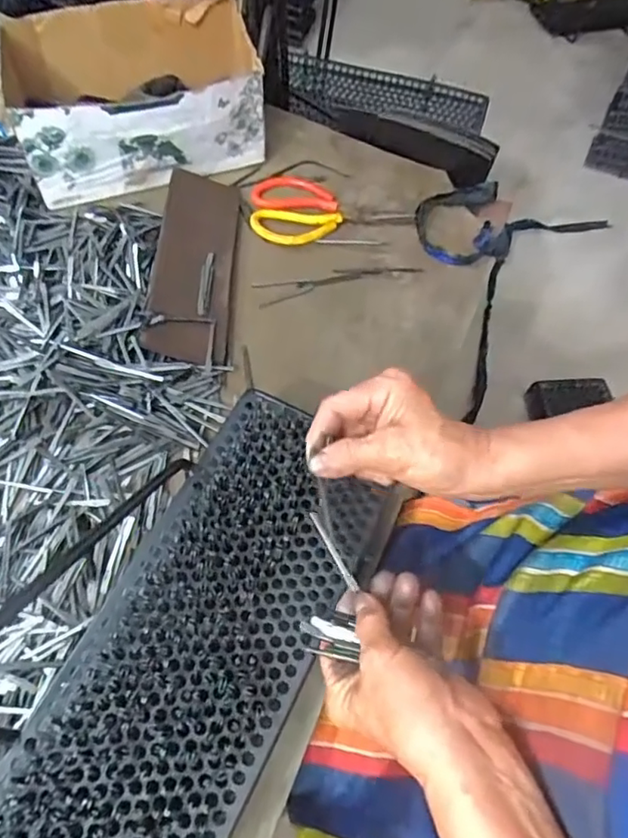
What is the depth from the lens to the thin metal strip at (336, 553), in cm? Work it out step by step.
Edge pixels: (311, 511), (356, 593)
Physical span parallel to the image plane ≈ 6.4 cm
Apparent span = √((356 − 311)² + (593 − 511)²) = 94 px
Focal length ≈ 560 px
Depth = focal length × physical span / apparent span = 560 × 6.4 / 94 = 38.1 cm
